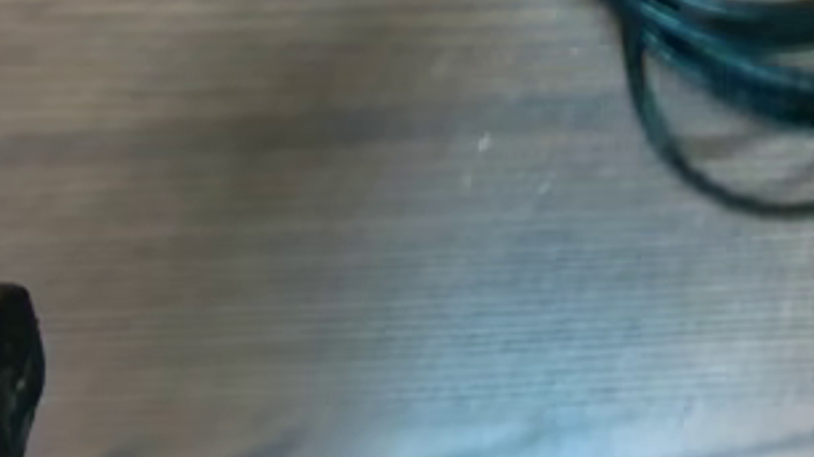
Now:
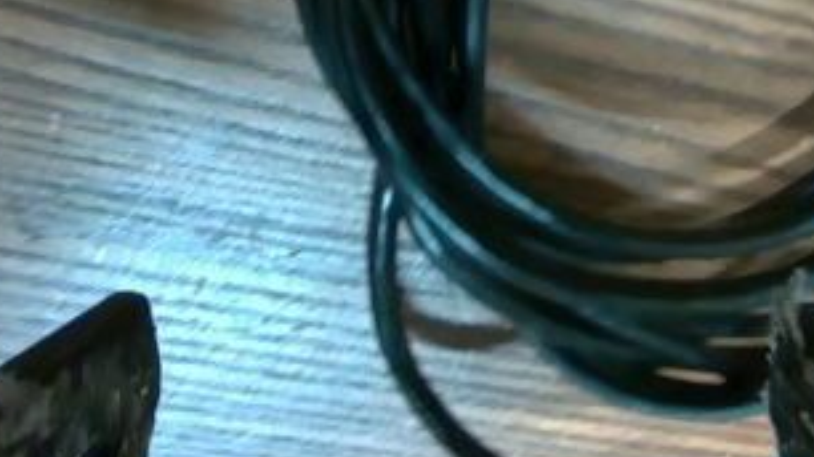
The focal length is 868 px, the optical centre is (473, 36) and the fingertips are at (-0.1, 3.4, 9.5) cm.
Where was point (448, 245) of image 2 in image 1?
[656, 29]
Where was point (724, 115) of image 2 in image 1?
out of view
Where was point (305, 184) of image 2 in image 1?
[585, 68]
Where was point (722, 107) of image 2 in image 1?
out of view
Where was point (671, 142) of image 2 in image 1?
out of view
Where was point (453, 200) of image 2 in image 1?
out of view
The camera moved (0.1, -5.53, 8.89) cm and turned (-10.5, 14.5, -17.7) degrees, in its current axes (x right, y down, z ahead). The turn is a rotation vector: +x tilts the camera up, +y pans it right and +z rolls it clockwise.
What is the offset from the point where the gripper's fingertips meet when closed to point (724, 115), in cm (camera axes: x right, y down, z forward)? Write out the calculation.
Match in image 1: out of view, so can't triangulate
Estimated depth ≈ 13.9 cm
Right of the camera = (x - centre x) × depth / focal length = (724 - 473) × 13.9 / 868 = 4.0 cm
Down from the camera = (y - centre y) × depth / focal length = (115 - 36) × 13.9 / 868 = 1.3 cm
From the fingertips = (right, down, depth) - fingertips = (4.0, 1.3, 13.9) - (-0.1, 3.4, 9.5) = (4.1, -2.1, 4.4) cm
Between the fingers? no
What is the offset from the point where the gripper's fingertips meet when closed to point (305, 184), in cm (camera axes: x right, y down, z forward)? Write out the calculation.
Match in image 1: (585, 68)
Lens distortion: small
Corrected for the turn = (585, 68) rotated by (10.5, -14.5, 17.7) degrees = (377, -91)
Disparity in y = -91 - 184 = -275 px
Pixels from centre = -91 - 36 = -127 px
Depth = (focal length × move down - pixels from centre × move ahead) / disparity = (868 × (-5.53) - (-127) × 8.89) / (-275) = (-4800.04 - (-1129.03)) / (-275) = -3671.01 / (-275) = 13.3 cm
Right of the camera = (x - centre x) × depth / focal length = (305 - 473) × 13.3 / 868 = -2.6 cm
Down from the camera = (y - centre y) × depth / focal length = (184 - 36) × 13.3 / 868 = 2.3 cm
From the fingertips = (right, down, depth) - fingertips = (-2.6, 2.3, 13.3) - (-0.1, 3.4, 9.5) = (-2.5, -1.1, 3.8) cm
Between the fingers? no
